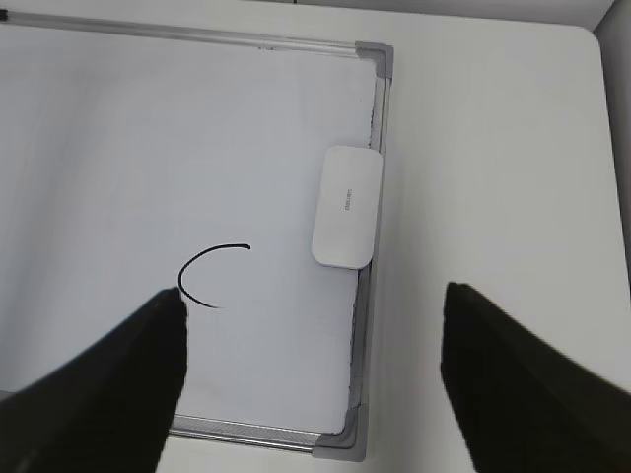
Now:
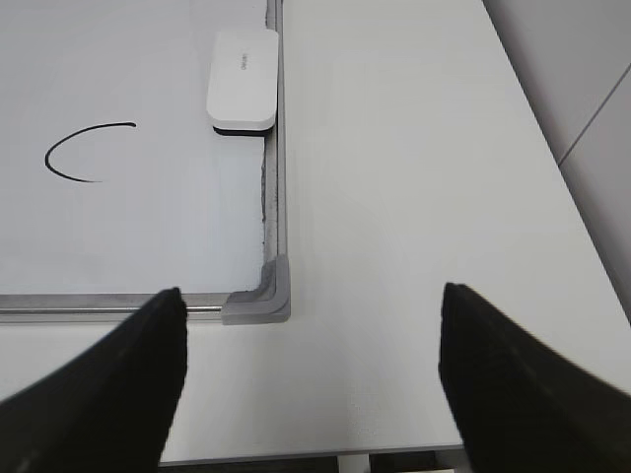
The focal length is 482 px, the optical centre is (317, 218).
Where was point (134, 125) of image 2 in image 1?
[249, 247]
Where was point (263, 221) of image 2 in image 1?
[351, 364]
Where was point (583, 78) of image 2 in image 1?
out of view
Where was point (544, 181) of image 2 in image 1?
[614, 345]
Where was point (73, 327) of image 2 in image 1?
[203, 444]
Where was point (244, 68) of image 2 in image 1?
[347, 208]
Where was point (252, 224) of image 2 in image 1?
[341, 365]
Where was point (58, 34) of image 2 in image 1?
[185, 133]
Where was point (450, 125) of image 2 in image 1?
[534, 267]
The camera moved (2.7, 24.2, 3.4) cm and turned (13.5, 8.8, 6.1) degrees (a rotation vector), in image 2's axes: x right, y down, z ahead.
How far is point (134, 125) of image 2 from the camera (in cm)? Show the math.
In image 1: (249, 247)
Lens distortion: small
Without the rotation = (249, 247) rotated by (-13.5, -8.8, -6.1) degrees = (176, 380)
Shift in y = 380 - 125 = 255 px
Pixels from centre = 380 - 218 = 162 px
Depth = (focal length * move down - pixels from centre * move ahead) / shift = (482 * 24.2 - 162 * 3.4) / 255 = (11664.4 - 550.8) / 255 = 11113.6 / 255 = 43.6 cm
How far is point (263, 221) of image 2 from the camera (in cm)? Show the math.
In image 1: (351, 364)
Lens distortion: small
Without the rotation = (351, 364) rotated by (-13.5, -8.8, -6.1) degrees = (300, 499)
Shift in y = 499 - 221 = 278 px
Pixels from centre = 499 - 218 = 281 px
Depth = (focal length * move down - pixels from centre * move ahead) / shift = (482 * 24.2 - 281 * 3.4) / 278 = (11664.4 - 955.4) / 278 = 10709 / 278 = 38.5 cm
